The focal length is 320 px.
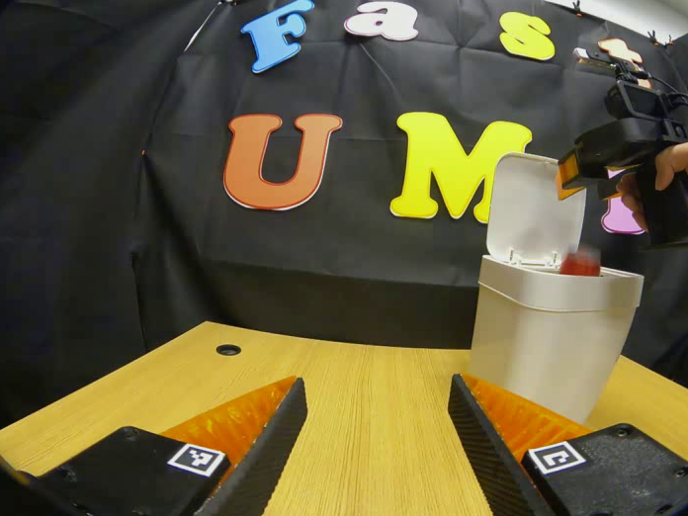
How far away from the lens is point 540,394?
26.2 cm

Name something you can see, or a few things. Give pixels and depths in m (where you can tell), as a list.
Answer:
- pop can (581, 264)
- garbage bin (554, 333): 0.250 m
- desktop (366, 382): 0.478 m

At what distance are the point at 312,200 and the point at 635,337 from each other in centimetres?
90.4

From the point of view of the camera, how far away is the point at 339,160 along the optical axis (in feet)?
2.176

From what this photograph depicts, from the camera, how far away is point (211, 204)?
69.6 cm

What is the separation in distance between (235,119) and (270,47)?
0.271 metres

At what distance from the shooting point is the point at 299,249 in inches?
26.45

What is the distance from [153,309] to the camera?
72.1 centimetres

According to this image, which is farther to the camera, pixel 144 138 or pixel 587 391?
pixel 144 138

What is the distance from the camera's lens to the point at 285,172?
2.233ft

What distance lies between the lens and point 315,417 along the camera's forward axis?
364 mm

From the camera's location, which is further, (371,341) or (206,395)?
(371,341)

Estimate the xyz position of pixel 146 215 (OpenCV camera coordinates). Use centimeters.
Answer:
(-51.3, -11.9, 69.6)

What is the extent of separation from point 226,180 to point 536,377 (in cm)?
73.0

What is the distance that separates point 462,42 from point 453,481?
1.010 meters

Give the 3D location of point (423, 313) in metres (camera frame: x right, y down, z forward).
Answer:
(0.166, 0.135, 0.641)

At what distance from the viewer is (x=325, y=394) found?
42.7 cm

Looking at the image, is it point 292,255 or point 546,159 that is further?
point 292,255
